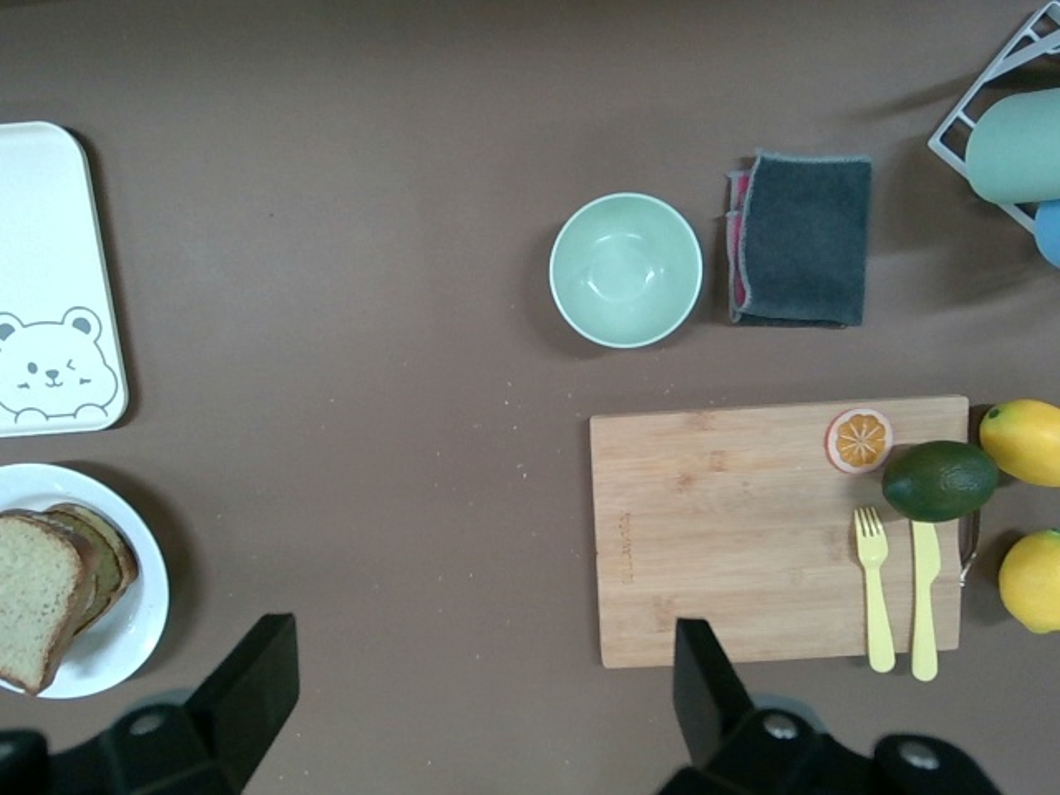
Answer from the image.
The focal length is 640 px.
the orange slice seen at (858, 439) - width - 5.6 cm
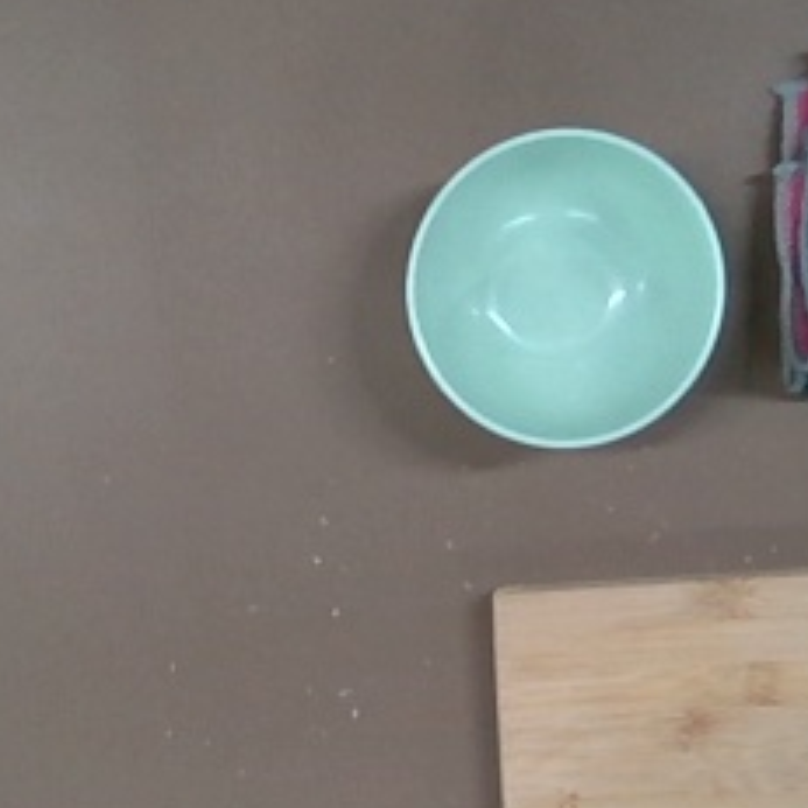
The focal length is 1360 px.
the green bowl - width - 12.2 cm
